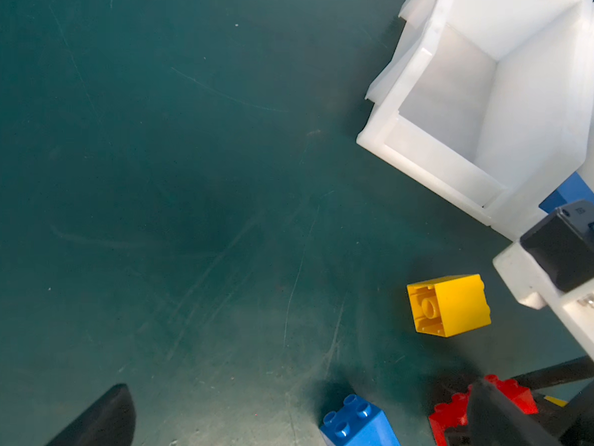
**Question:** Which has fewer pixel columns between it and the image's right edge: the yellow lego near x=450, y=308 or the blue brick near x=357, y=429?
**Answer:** The yellow lego

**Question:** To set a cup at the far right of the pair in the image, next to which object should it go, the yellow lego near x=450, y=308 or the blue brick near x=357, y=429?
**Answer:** The yellow lego

